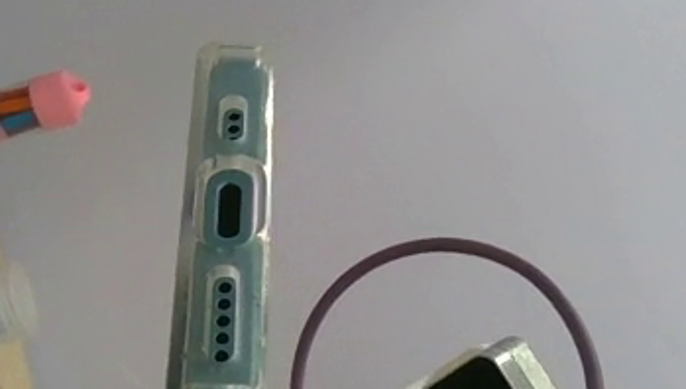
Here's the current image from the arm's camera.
the point at (578,201) camera depth (centimetres): 84
depth of the point at (93,124) (centimetres): 83
distance from camera to the point at (289,276) (centimetres): 81
